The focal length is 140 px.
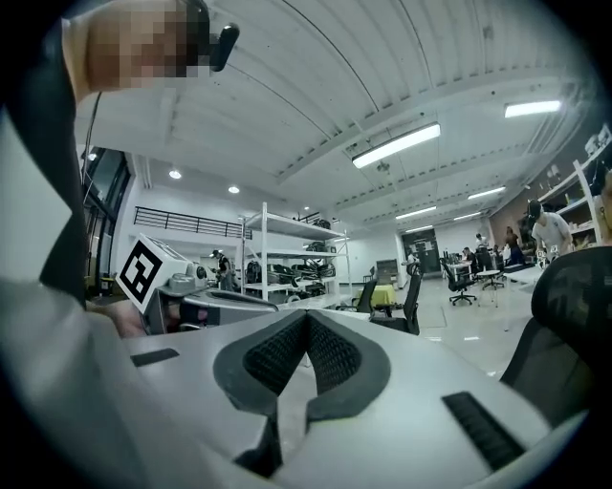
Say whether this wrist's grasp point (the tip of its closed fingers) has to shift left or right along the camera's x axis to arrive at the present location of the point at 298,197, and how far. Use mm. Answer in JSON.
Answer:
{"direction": "left", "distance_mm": 162}

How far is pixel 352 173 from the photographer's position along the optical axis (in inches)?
104.59

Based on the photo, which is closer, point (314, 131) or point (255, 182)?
point (314, 131)

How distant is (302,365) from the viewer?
57.73 inches

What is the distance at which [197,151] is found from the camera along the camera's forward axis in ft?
5.316

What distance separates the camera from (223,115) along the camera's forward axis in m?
1.255

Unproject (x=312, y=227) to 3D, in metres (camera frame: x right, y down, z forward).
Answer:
(0.095, -0.188, 2.342)

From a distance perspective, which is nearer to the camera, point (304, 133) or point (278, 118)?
point (278, 118)

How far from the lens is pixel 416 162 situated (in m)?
2.194

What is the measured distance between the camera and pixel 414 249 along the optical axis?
4.539m

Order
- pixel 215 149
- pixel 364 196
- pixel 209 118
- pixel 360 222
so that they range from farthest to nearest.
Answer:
pixel 360 222, pixel 364 196, pixel 215 149, pixel 209 118

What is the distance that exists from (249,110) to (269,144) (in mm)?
610

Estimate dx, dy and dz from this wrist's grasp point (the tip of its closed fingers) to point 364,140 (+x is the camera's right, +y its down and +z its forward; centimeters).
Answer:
(88.3, -153.2, 171.8)

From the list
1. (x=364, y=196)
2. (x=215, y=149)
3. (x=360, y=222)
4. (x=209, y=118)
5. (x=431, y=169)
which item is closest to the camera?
(x=209, y=118)

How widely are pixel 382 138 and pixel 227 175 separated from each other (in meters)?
2.453

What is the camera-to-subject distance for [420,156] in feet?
6.585

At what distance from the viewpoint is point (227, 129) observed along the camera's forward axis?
4.834 ft

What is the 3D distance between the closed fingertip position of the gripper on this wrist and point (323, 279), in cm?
224.8

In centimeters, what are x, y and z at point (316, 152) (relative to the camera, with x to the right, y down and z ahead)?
(14.7, -132.9, 199.7)

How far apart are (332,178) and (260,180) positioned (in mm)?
1429

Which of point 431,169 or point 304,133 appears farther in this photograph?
point 431,169

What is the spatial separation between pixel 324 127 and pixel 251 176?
144.0cm

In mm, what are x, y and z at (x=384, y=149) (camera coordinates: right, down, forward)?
(1013, -1161, 1544)

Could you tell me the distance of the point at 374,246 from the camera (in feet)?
15.989

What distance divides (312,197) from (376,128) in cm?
213.9

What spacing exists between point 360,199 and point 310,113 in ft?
8.545

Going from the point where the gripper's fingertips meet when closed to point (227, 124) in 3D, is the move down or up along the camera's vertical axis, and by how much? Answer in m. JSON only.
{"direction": "up", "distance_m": 1.513}
